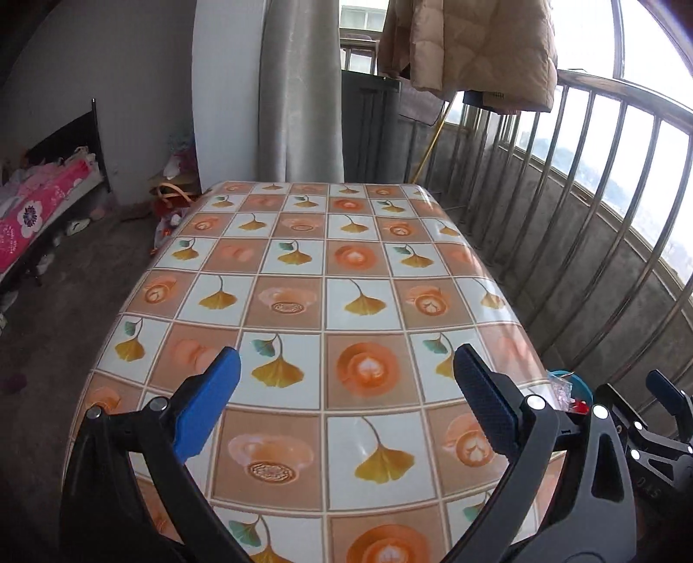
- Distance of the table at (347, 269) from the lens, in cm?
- 40.1 centimeters.
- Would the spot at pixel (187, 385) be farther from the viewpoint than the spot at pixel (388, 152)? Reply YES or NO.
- NO.
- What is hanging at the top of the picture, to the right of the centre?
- It is a tan, padded jacket or coat.
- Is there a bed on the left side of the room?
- Yes, there is.
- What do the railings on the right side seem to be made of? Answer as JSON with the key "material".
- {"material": "metal"}
